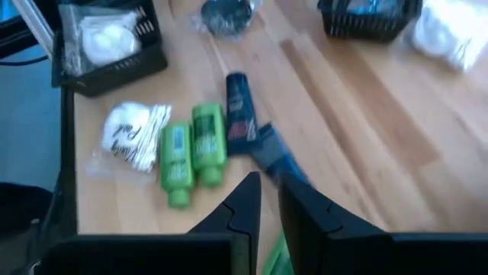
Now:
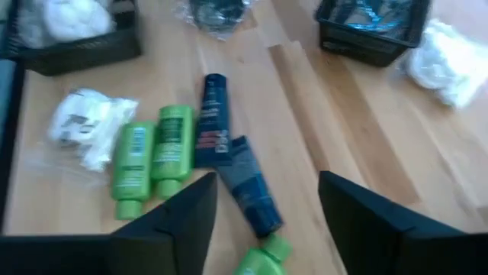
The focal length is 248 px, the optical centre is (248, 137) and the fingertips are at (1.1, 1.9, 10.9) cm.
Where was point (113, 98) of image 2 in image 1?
[151, 106]
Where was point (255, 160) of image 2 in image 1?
[282, 142]
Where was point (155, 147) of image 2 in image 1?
[193, 142]
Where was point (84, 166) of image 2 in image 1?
[135, 167]
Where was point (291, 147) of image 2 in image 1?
[313, 127]
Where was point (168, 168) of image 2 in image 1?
[207, 158]
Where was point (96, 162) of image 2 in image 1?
[144, 162]
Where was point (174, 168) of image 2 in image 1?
[213, 157]
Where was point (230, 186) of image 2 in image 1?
[264, 167]
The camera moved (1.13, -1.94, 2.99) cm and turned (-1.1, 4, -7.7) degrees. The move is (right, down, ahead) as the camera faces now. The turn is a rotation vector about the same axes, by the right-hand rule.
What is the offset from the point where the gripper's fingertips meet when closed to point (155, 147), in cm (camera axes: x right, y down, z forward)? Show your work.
In image 1: (193, 142)
Lens distortion: small
Corrected for the turn = (193, 142) rotated by (1.1, -4, 7.7) degrees = (175, 129)
Shift in x = 175 − 155 = 20 px
Pixels from centre = 175 − 248 = -73 px
Depth = (focal length × move right − pixels from centre × move ahead) / shift = (248 × 1.13 − (-73) × 2.99) / 20 = (280.24 − (-218.27)) / 20 = 498.51 / 20 = 24.9 cm
Right of the camera = (x − centre x) × depth / focal length = (155 − 248) × 24.9 / 248 = -9.3 cm
Down from the camera = (y − centre y) × depth / focal length = (147 − 137) × 24.9 / 248 = 1.0 cm
Offset = (right, down, depth) − fingertips = (-9.3, 1.0, 24.9) − (1.1, 1.9, 10.9) = (-10.4, -0.9, 14.0) cm
Would closing now pinch that exact spot? no
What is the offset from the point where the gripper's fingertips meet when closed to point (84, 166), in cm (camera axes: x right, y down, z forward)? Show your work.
In image 1: (135, 167)
Lens distortion: small
Corrected for the turn = (135, 167) rotated by (1.1, -4, 7.7) degrees = (111, 146)
Shift in x = 111 − 84 = 27 px
Pixels from centre = 111 − 248 = -137 px
Depth = (focal length × move right − pixels from centre × move ahead) / shift = (248 × 1.13 − (-137) × 2.99) / 27 = (280.24 − (-409.63)) / 27 = 689.87 / 27 = 25.6 cm
Right of the camera ≈ -17.2 cm
Down from the camera ≈ 3.0 cm
Offset = (right, down, depth) − fingertips = (-17.2, 3.0, 25.6) − (1.1, 1.9, 10.9) = (-18.3, 1.1, 14.7) cm
Would closing now pinch that exact spot? no
